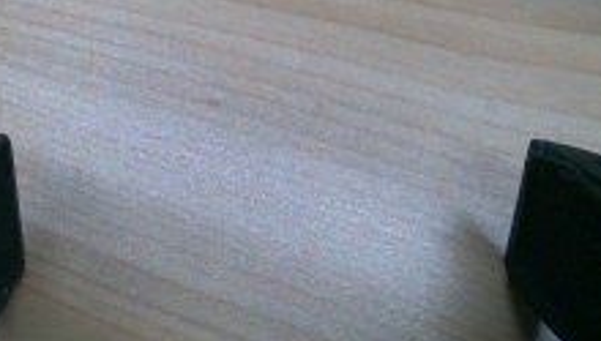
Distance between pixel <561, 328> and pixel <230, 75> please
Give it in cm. 6.9 cm
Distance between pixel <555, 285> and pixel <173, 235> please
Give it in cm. 5.8 cm
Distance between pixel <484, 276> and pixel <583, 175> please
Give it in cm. 3.0 cm
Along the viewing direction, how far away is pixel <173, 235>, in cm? 10.1 cm
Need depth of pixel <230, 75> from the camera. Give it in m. 0.115 m
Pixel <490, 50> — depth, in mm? 126 mm
